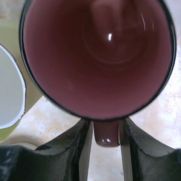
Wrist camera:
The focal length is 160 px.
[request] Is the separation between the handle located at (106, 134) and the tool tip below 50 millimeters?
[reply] Yes
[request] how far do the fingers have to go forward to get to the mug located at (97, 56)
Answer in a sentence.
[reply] Ignoring sideways offset, the mug located at (97, 56) is ahead of the fingertips along the gripper's pointing direction by 5.8 centimeters.
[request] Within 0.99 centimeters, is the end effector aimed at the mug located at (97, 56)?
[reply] No
